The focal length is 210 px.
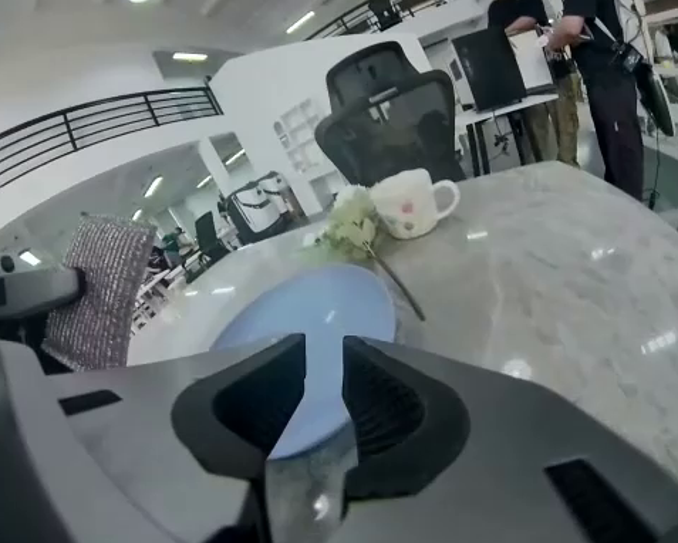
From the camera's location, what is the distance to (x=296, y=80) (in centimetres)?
262.1

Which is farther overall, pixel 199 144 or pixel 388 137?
pixel 199 144

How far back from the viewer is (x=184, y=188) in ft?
12.426

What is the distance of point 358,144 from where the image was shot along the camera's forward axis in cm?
65.8

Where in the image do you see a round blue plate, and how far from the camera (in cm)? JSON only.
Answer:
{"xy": [293, 309], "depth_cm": 31.0}

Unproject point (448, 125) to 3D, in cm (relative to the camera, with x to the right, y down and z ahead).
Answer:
(40.3, -50.0, 61.5)

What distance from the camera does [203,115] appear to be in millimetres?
3002

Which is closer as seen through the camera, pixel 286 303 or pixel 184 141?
pixel 286 303

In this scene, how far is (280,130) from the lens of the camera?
10.457 ft

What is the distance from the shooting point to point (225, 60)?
10.156 ft

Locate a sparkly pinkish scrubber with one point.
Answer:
(103,289)

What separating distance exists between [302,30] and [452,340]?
244.68 inches

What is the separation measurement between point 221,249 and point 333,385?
8.307ft

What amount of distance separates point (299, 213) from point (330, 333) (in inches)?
151.08

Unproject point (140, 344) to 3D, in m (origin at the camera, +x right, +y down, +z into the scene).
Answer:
(-0.566, 0.241, 0.487)

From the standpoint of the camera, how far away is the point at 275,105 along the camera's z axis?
115.43 inches

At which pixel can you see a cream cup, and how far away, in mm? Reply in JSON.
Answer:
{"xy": [415, 202], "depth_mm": 294}

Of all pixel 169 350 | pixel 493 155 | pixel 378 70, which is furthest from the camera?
pixel 493 155

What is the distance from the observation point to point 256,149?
3.494m

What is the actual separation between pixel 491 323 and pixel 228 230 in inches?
157.89
